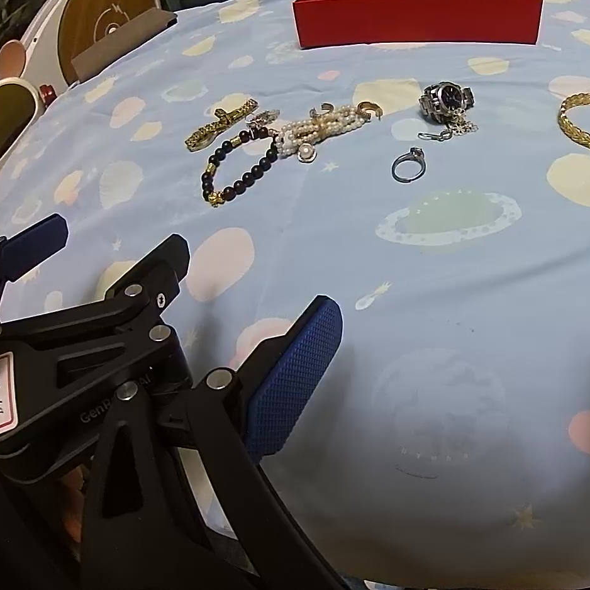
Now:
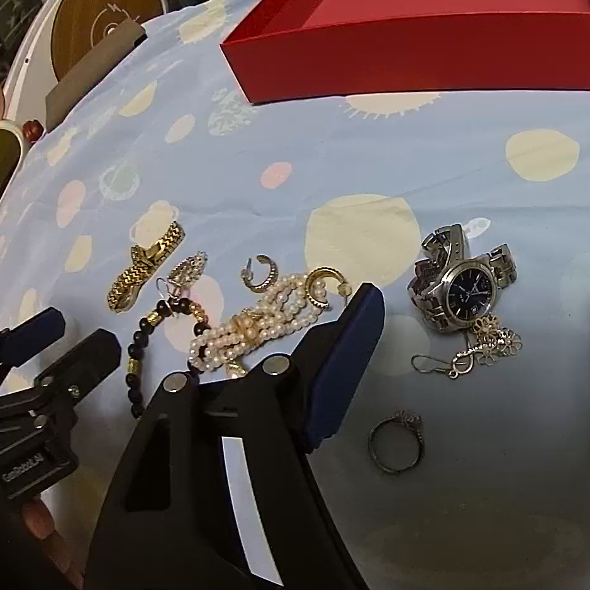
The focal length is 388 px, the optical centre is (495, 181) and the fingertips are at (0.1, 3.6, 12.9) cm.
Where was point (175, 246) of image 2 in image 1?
[252, 110]
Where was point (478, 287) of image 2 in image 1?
[455, 97]
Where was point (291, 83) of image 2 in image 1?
[333, 34]
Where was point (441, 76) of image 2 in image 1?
[428, 33]
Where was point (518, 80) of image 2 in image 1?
[474, 35]
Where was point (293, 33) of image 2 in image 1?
out of view
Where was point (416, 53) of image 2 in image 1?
[417, 17]
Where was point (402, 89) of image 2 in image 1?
[405, 40]
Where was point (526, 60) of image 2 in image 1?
[479, 23]
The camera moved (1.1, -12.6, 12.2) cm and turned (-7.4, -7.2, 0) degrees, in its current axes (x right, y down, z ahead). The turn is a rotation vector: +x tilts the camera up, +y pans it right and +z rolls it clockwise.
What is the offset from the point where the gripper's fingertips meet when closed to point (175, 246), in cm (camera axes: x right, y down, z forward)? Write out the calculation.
In image 1: (252, 110)
Lens distortion: too large to triangulate
Estimated depth ~ 15.3 cm
Right of the camera ~ -17.2 cm
Down from the camera ~ 3.5 cm
Offset = (right, down, depth) - fingertips = (-17.2, 3.5, 15.3) - (0.1, 3.6, 12.9) = (-17.3, -0.1, 2.4) cm
If I closed now, would that point be between the fingertips? no
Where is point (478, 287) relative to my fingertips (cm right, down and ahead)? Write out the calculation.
In image 1: (455, 97)
Lens distortion: small
Without the rotation = (455, 97) rotated by (7.4, 7.2, 0) degrees = (503, 43)
Disparity in y = 43 - 287 = -244 px
Pixels from centre = 43 - 181 = -138 px
Depth = (focal length * move down - pixels from centre * move ahead) / disparity = (388 * (-12.6) - (-138) * 12.2) / (-244) = (-4888.8 - (-1683.6)) / (-244) = -3205.2 / (-244) = 13.1 cm
Right of the camera = (x - centre x) * depth / focal length = (478 - 495) * 13.1 / 388 = -0.6 cm
Down from the camera = (y - centre y) * depth / focal length = (287 - 181) * 13.1 / 388 = 3.6 cm
Offset = (right, down, depth) - fingertips = (-0.6, 3.6, 13.1) - (0.1, 3.6, 12.9) = (-0.7, 0.0, 0.2) cm
If I closed now, would that point be between the fingertips? yes
